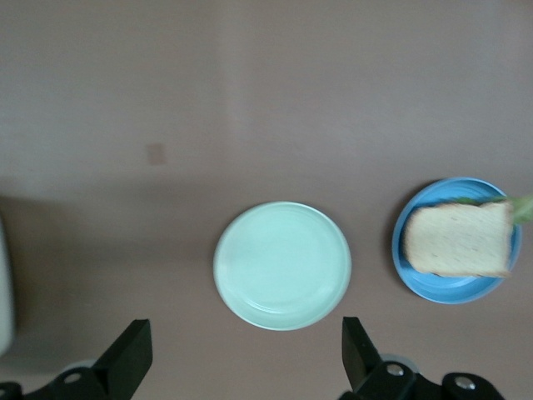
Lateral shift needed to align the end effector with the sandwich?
Right: 11.1 inches
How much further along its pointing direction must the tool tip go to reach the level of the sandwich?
11.7 inches
